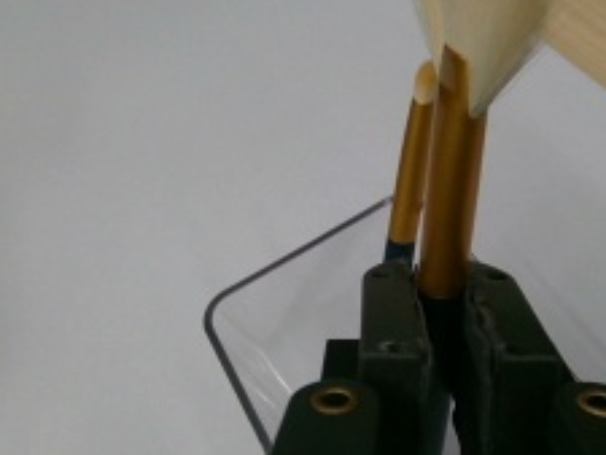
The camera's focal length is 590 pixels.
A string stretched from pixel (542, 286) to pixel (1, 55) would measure 37.3 centimeters.
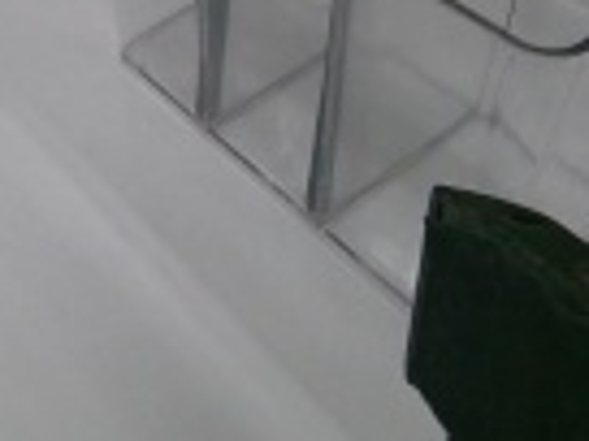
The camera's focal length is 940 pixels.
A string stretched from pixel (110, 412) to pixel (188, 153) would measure 7.6 centimeters.
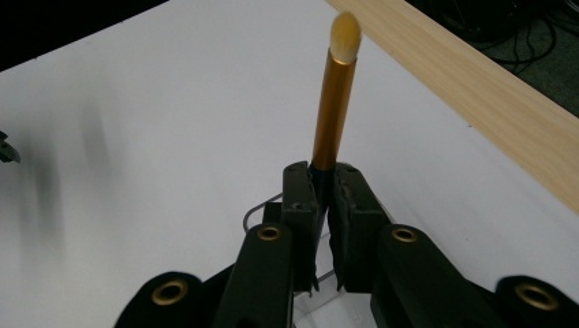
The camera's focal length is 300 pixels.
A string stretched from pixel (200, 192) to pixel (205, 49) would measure 20.2 centimeters.
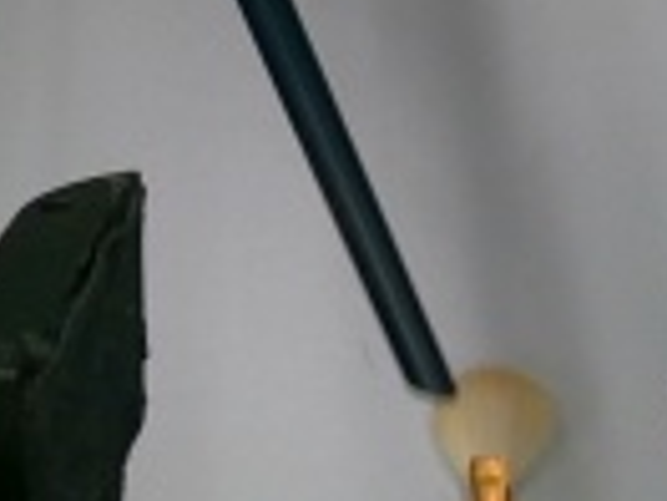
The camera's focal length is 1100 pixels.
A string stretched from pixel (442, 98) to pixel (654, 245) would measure 6.3 centimeters.
